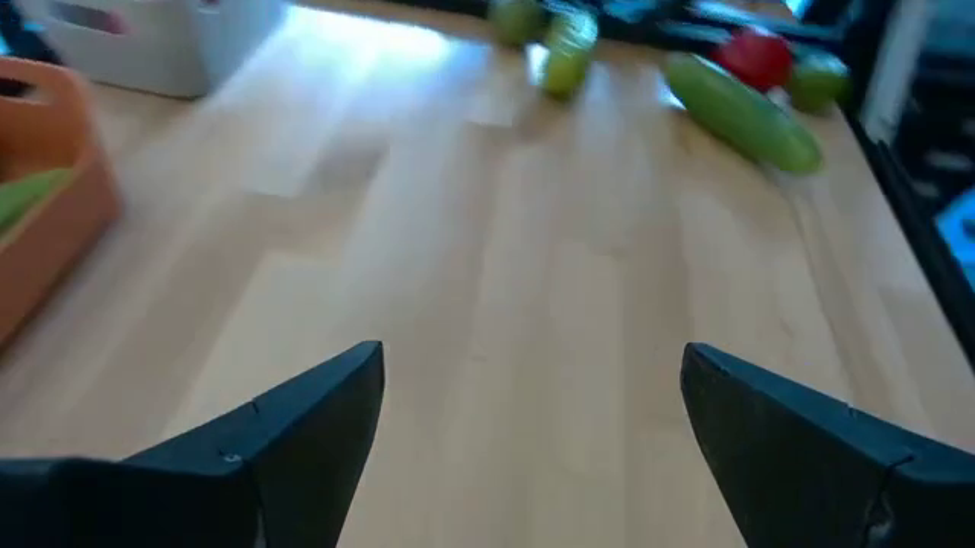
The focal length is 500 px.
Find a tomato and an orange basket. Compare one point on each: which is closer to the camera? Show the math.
Tomato: pixel (753, 55), depth ≈ 44.6 cm
Orange basket: pixel (49, 134), depth ≈ 32.1 cm
Compare the depths: 32.1 < 44.6
Closer to the camera: orange basket
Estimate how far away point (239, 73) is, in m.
0.431
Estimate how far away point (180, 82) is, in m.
0.394
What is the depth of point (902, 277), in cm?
36.1
